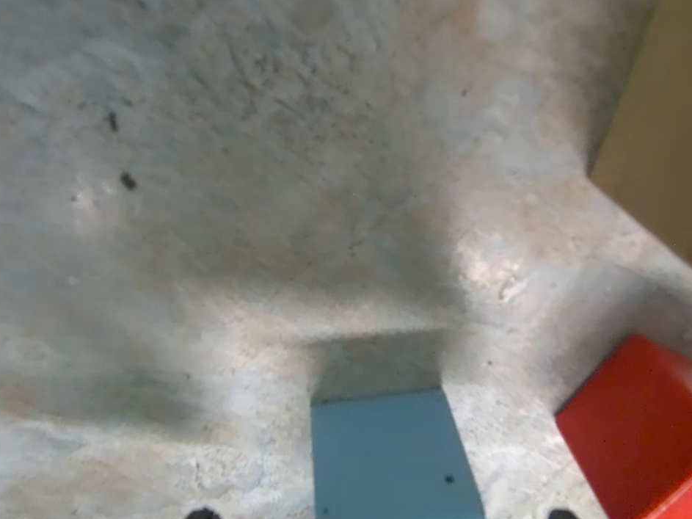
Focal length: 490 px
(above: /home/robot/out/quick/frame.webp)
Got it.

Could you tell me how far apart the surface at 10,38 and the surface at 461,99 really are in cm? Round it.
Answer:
7 centimetres
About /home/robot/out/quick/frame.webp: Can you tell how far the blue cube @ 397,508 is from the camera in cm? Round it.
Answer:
9 centimetres
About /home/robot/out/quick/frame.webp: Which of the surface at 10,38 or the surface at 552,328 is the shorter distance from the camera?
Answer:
the surface at 10,38
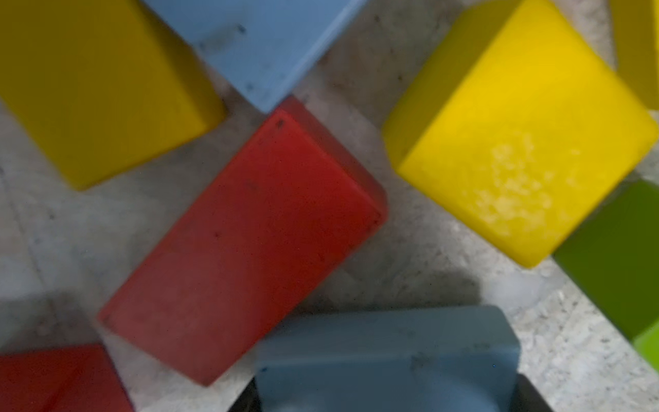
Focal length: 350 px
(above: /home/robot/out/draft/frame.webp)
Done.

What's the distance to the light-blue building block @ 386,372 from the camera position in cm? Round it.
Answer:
8 centimetres
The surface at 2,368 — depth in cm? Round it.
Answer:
10 centimetres
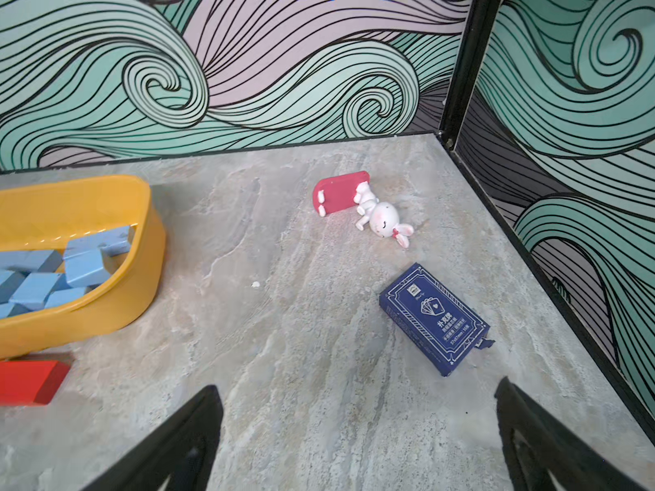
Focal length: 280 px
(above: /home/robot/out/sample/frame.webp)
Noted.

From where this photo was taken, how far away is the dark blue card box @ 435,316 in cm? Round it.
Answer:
26 centimetres
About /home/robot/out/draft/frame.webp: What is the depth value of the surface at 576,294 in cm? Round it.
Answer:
9 centimetres
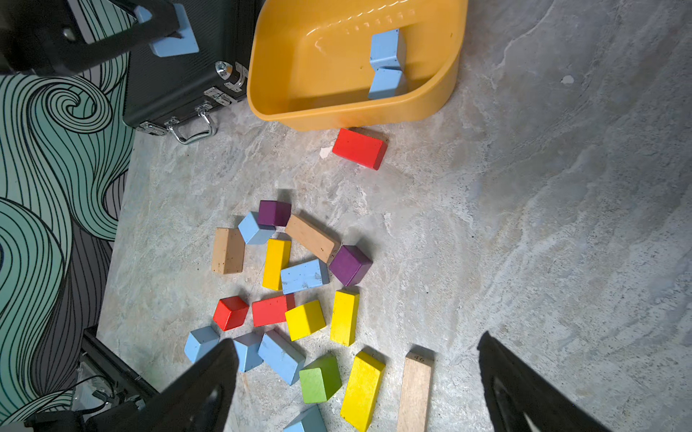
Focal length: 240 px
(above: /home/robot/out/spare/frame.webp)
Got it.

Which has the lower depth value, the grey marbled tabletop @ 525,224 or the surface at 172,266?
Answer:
the grey marbled tabletop @ 525,224
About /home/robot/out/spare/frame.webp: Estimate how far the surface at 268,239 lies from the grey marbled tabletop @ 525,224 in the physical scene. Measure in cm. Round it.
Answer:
30 centimetres
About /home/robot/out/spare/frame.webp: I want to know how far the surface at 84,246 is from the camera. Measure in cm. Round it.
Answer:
56 centimetres
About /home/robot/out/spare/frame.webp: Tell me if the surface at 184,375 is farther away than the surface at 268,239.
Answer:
no
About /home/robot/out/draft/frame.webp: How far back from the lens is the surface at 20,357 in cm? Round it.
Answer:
11 centimetres
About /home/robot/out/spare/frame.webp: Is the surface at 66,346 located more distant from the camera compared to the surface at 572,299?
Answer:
yes
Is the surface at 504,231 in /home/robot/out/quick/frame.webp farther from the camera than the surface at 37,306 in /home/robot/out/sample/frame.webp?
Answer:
no
